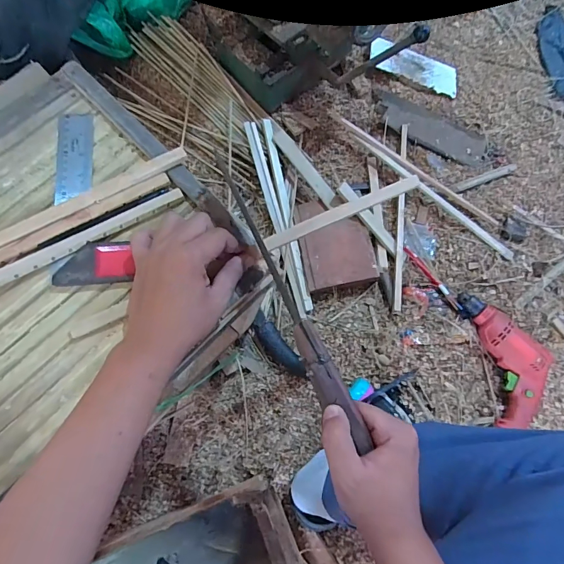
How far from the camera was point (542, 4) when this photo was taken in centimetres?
102.5

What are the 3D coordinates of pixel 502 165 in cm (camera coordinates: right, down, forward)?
(49.2, -26.0, 87.6)

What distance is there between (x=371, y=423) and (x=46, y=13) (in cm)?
91.9

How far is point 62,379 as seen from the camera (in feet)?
1.213

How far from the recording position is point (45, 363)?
14.63 inches

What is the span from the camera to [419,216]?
2.740 ft

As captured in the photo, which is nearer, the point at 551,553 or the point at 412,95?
the point at 551,553

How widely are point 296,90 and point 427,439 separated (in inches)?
27.60

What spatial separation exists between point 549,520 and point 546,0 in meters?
1.253

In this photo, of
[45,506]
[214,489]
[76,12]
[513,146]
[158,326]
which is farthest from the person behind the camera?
[513,146]

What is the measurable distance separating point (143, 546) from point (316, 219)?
441 mm

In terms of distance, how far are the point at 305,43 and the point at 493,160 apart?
18.91 inches

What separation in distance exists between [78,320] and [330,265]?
0.477 m

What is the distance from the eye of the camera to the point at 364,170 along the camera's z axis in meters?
0.847

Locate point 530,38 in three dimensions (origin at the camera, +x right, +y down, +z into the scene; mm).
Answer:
(626, -613, 988)

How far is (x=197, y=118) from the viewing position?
2.694ft

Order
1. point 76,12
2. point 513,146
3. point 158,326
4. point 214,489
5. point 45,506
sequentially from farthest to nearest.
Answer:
point 513,146
point 76,12
point 214,489
point 158,326
point 45,506

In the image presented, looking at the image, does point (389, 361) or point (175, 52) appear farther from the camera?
point (175, 52)

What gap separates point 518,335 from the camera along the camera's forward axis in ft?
2.332

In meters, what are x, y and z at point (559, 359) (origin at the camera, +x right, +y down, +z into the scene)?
(0.524, 0.147, 0.743)

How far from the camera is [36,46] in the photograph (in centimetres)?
76.3

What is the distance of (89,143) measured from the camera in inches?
17.17

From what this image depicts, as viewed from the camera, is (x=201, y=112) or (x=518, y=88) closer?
(x=201, y=112)
